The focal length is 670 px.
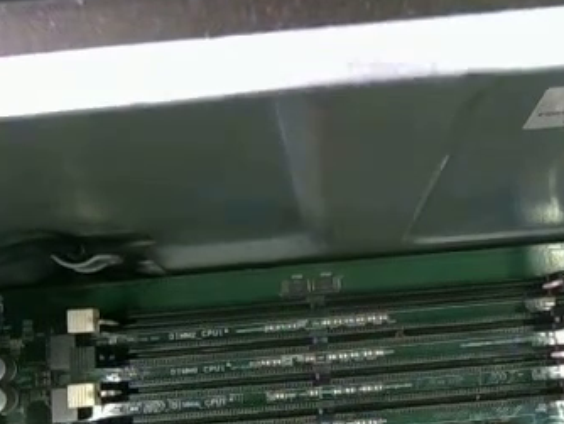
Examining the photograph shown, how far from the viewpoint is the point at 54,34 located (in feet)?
0.192

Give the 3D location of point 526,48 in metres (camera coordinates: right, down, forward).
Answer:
(0.020, -0.013, 0.055)

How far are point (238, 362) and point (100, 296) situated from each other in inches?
1.85

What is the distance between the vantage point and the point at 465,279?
196mm

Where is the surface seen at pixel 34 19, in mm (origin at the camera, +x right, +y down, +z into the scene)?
(-20, -16, 59)

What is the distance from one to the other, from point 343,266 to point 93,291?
7.6 centimetres

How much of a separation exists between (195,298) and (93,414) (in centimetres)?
4.4

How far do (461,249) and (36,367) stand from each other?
0.437 ft

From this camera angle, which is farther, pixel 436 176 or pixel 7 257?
pixel 7 257

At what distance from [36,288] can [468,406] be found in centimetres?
13.5

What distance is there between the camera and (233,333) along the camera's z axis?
0.199 metres

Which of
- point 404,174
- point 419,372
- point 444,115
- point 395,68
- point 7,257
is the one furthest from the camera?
point 419,372

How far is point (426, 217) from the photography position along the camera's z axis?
0.167 m

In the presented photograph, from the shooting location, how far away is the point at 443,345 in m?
0.192

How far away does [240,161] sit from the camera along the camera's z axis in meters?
0.121

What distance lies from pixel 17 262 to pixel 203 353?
5.7cm

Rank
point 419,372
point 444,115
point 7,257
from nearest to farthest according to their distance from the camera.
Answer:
point 444,115 → point 7,257 → point 419,372

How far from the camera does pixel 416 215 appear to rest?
164 mm

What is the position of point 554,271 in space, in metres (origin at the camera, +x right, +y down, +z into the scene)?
(0.082, 0.018, 0.194)

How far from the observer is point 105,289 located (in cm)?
20.6

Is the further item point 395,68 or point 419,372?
point 419,372

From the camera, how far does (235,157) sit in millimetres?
118
